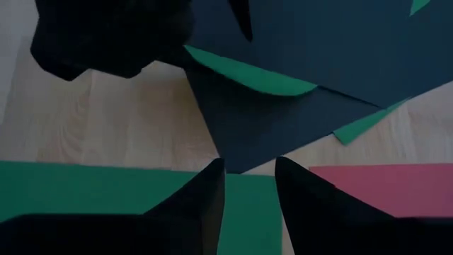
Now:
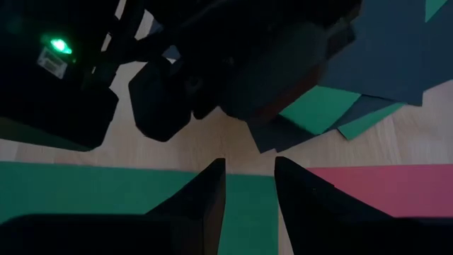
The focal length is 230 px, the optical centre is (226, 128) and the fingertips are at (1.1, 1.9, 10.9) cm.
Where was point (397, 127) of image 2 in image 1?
[412, 119]
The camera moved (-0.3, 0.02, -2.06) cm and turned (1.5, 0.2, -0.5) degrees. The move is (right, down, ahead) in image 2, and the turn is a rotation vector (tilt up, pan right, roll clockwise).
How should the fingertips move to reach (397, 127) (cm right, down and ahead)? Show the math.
Same point in image 1: (412, 119)
Lens distortion: small
With the camera's turn undone = (412, 119) rotated by (-1.5, -0.2, 0.5) degrees = (411, 127)
Parallax in x = 411 - 397 = 14 px
Pixels from centre = 411 - 226 = 185 px
Depth = (focal length * move right - pixels from centre * move ahead) / parallax = (230 * (-0.3) - 185 * (-2.06)) / 14 = (-69 - (-381.1)) / 14 = 312.1 / 14 = 22.3 cm
Right of the camera ~ 16.8 cm
Down from the camera ~ -0.1 cm
Offset = (right, down, depth) - fingertips = (16.8, -0.1, 22.3) - (1.1, 1.9, 10.9) = (15.7, -2.0, 11.4) cm
Between the fingers? no
